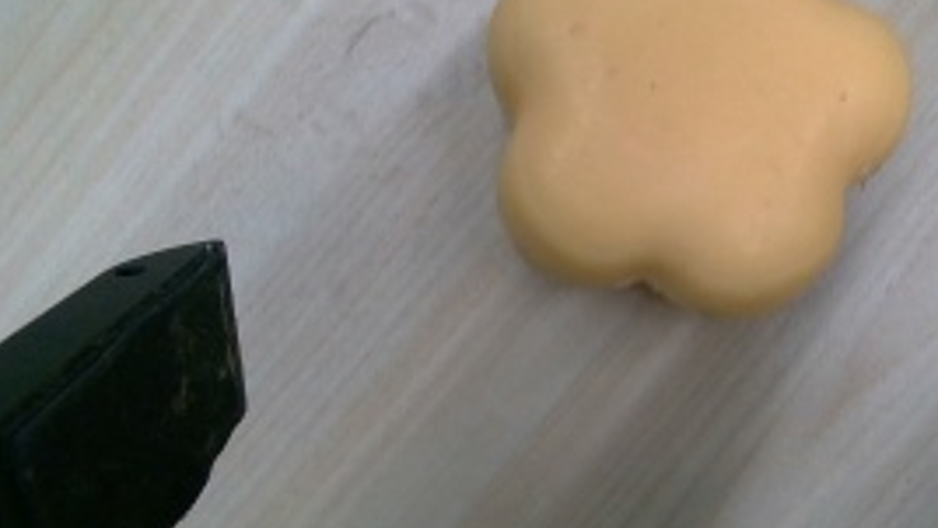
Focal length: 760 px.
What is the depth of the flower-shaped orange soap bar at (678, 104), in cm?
11.2
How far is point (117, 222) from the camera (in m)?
0.14
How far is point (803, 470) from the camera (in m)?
0.14
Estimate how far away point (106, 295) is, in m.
0.08
